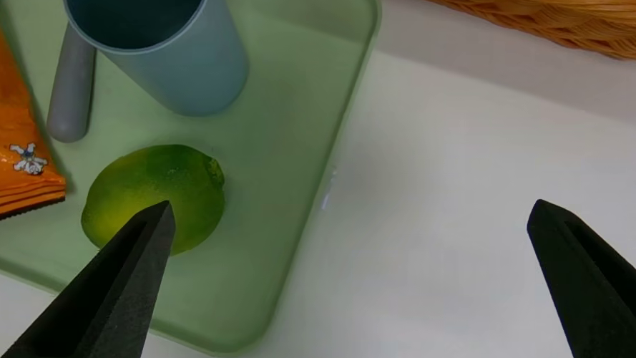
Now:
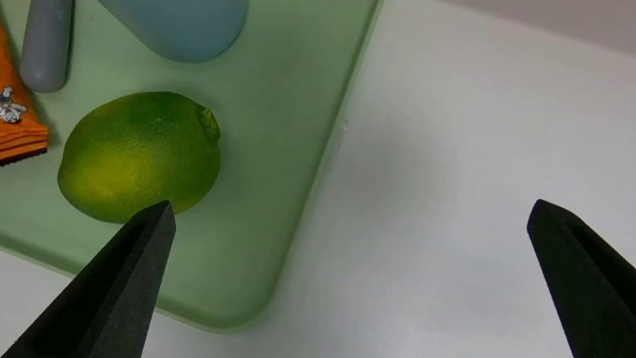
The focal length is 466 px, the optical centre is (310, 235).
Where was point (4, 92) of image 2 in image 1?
[28, 148]
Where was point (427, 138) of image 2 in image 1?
[408, 179]
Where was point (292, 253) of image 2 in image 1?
[290, 285]
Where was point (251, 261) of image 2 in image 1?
[253, 293]
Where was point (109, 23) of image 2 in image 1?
[122, 82]
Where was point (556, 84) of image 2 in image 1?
[519, 129]
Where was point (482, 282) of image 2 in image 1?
[461, 306]
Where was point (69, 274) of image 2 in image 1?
hidden
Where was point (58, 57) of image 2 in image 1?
[77, 114]
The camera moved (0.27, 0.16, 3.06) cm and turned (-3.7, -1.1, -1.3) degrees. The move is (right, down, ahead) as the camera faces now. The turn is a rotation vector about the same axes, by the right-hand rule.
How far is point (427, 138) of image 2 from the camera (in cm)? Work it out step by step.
Same point in image 1: (408, 179)
Lens distortion: small
Corrected for the turn = (408, 179) rotated by (3.7, 1.1, 1.3) degrees = (420, 150)
Disparity in y = 150 - 138 = 12 px
Pixels from centre = 150 - 235 = -85 px
Depth = (focal length × move down - pixels from centre × move ahead) / disparity = (466 × 0.16 - (-85) × 3.06) / 12 = (74.56 - (-260.1)) / 12 = 334.66 / 12 = 27.9 cm
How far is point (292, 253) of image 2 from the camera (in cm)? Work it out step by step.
Same point in image 1: (290, 285)
Lens distortion: small
Corrected for the turn = (290, 285) rotated by (3.7, 1.1, 1.3) degrees = (298, 254)
Disparity in x = 298 - 292 = 6 px, too small to triangulate
Estimated depth ≈ 27.4 cm
